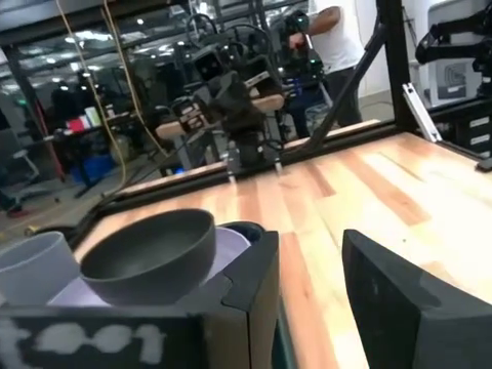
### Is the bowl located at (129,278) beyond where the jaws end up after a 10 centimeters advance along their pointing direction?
yep

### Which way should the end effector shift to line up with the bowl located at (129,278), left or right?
left

